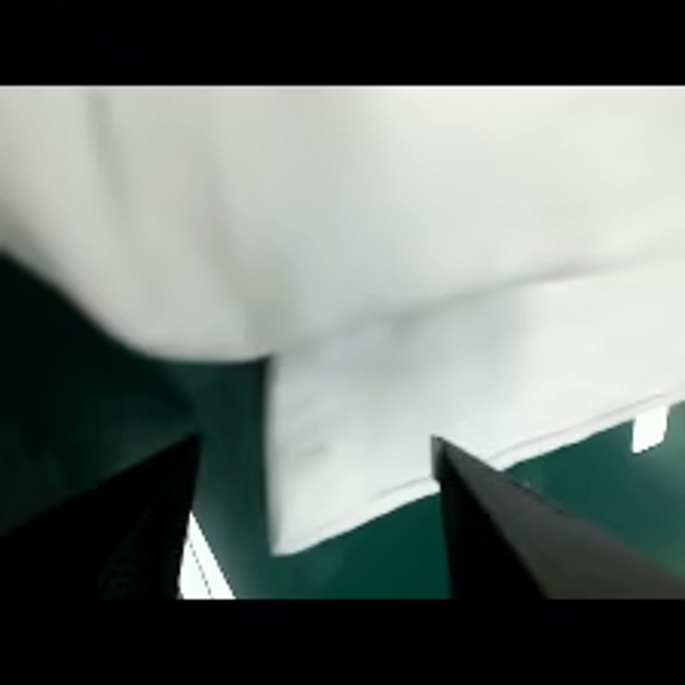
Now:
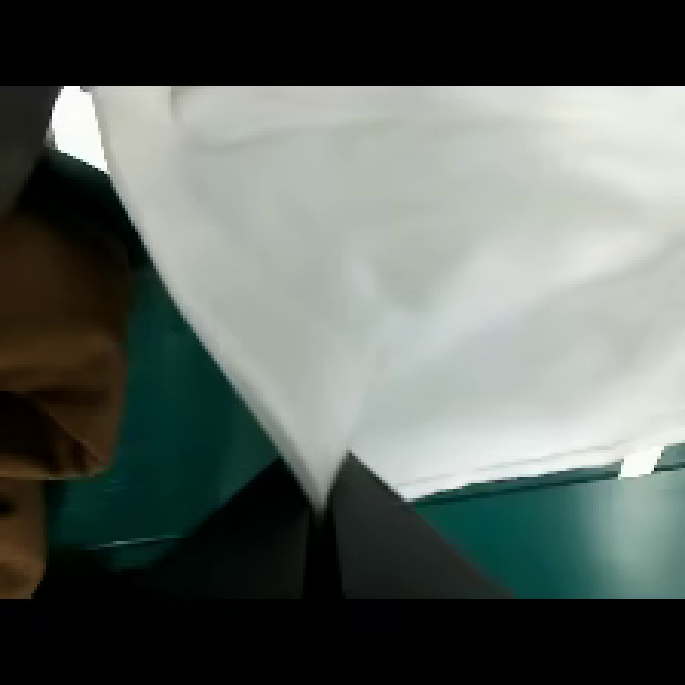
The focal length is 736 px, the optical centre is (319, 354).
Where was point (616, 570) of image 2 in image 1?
out of view
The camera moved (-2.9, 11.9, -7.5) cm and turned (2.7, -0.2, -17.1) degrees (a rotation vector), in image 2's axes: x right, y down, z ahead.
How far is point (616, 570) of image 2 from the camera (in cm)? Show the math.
Same point in image 1: out of view, so can't triangulate
Estimated depth: about 43.9 cm
